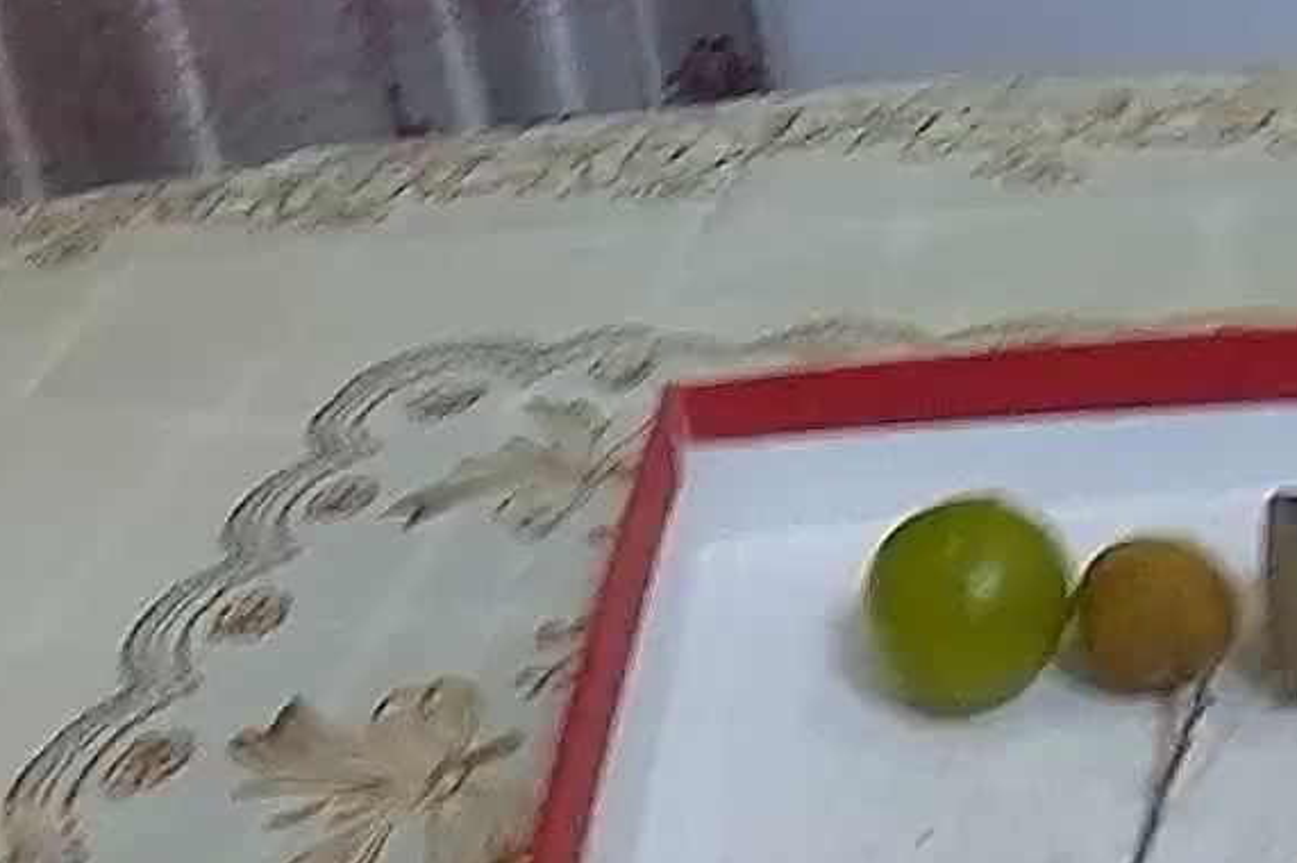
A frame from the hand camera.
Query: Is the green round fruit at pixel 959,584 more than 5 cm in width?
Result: No.
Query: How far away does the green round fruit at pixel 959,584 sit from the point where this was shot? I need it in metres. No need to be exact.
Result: It's roughly 0.27 m from the lens.
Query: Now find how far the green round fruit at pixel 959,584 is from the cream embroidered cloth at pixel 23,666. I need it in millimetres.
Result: Straight line: 208 mm.
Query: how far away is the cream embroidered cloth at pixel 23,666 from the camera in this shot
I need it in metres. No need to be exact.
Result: About 0.35 m.
